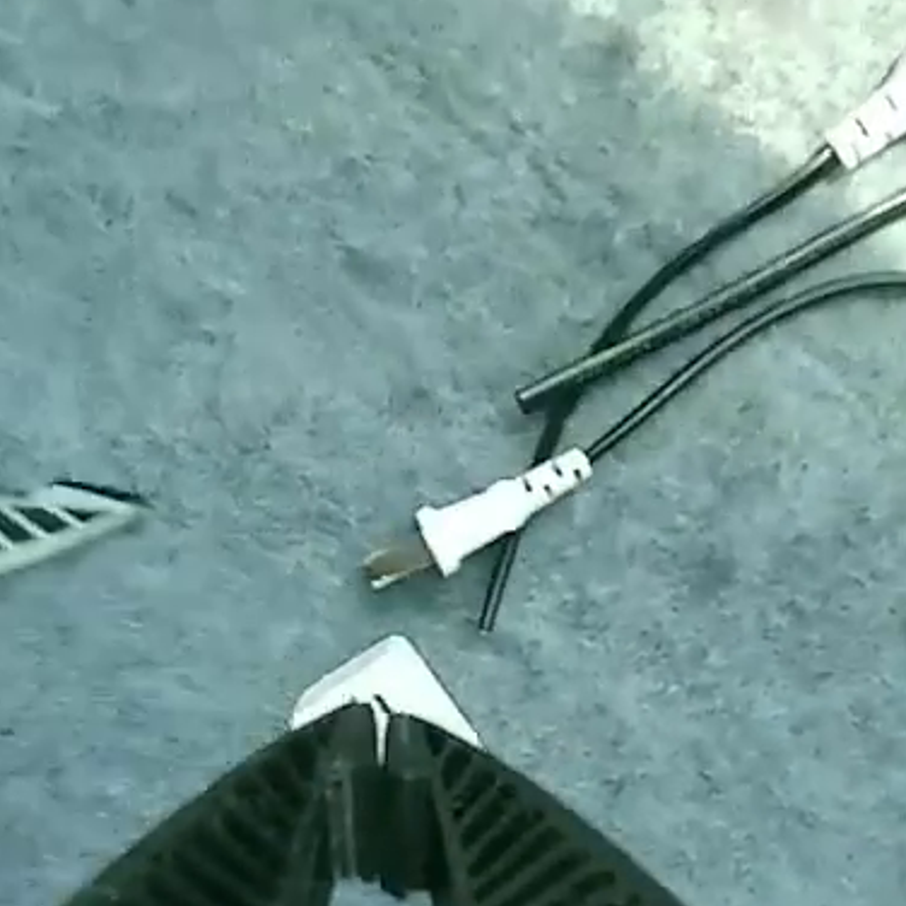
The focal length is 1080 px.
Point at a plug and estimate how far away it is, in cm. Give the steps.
Pixel: (451, 533)
Edges: (371, 585), (569, 451)
Span in the image = √((569 − 371)² + (585 − 451)²) = 239 px
Real span ≈ 5.4 cm
Distance = focal length × real span ÷ span in the image = 1080 × 5.4 ÷ 239 = 24.4 cm
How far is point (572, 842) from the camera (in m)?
0.105
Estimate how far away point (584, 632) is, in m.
0.251
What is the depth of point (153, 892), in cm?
9.6
